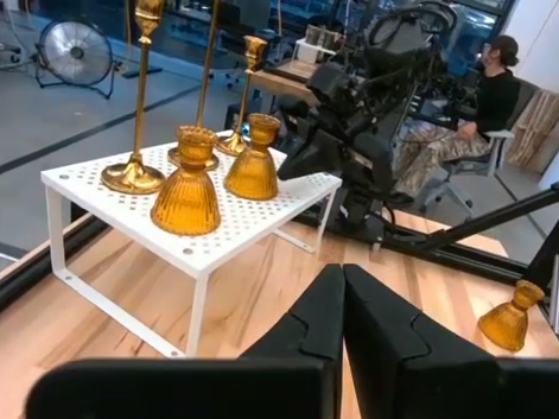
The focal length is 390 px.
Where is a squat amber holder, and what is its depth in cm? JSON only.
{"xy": [185, 208], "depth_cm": 38.3}
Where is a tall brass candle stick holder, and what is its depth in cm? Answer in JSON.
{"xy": [133, 178], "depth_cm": 43.0}
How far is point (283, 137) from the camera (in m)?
0.52
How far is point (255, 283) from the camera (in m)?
0.57
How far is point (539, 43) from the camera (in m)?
3.60
